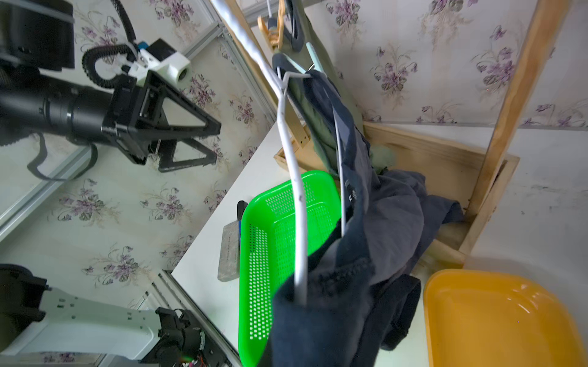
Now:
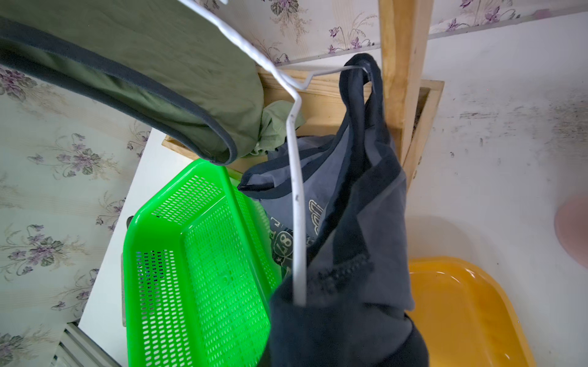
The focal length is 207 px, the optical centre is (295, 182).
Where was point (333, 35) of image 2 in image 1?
[423, 110]
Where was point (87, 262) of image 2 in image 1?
[188, 228]
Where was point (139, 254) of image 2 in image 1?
[251, 225]
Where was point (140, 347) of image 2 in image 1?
[248, 287]
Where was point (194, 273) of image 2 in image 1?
[281, 255]
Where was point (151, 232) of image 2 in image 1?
[259, 213]
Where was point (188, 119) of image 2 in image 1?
[331, 141]
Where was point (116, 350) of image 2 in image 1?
[201, 299]
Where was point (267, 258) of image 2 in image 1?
hidden
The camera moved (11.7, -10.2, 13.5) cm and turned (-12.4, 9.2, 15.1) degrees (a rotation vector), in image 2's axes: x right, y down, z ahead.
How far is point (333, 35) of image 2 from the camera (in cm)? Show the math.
Same point in image 1: (423, 110)
Lens distortion: small, but non-square pixels can throw off triangulation
Depth by eye ≈ 44.9 cm
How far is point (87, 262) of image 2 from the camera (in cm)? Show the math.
Same point in image 1: (188, 228)
Lens distortion: small
Without the rotation = (188, 228) rotated by (12.4, -9.2, -15.1) degrees = (159, 217)
Disparity in x = 159 - 87 = 72 px
Pixels from centre = 159 - 295 = -136 px
Depth = (focal length · move right - pixels from centre · move ahead) / disparity = (207 · 11.7 - (-136) · 13.5) / 72 = (2421.9 - (-1836)) / 72 = 4257.9 / 72 = 59.1 cm
